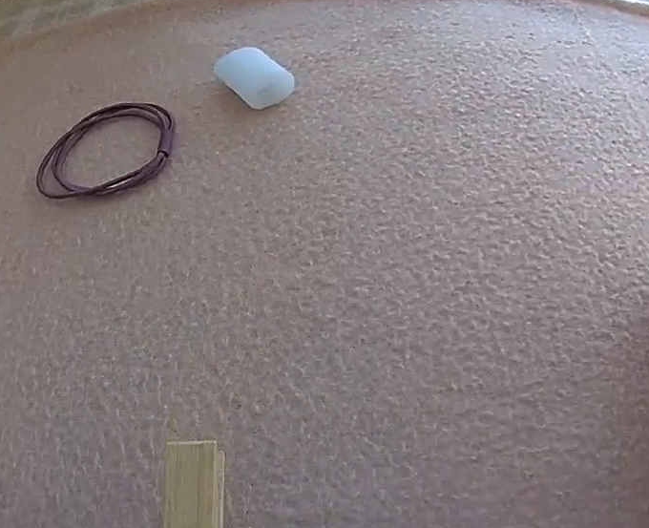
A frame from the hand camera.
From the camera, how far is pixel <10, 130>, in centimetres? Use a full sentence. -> The distance between the lens and pixel <10, 130> is 23.4 centimetres.
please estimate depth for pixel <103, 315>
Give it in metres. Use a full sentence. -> From the viewpoint of this photo, pixel <103, 315> is 0.175 metres away.
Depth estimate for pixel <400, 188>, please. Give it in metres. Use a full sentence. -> The depth of pixel <400, 188> is 0.197 metres.
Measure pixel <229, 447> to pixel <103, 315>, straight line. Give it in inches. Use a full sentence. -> Measured in 3D, the distance from pixel <229, 447> to pixel <103, 315> is 2.4 inches.
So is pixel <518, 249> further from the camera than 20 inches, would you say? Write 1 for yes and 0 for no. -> 0
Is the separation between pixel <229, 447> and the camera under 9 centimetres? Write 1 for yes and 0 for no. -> 0
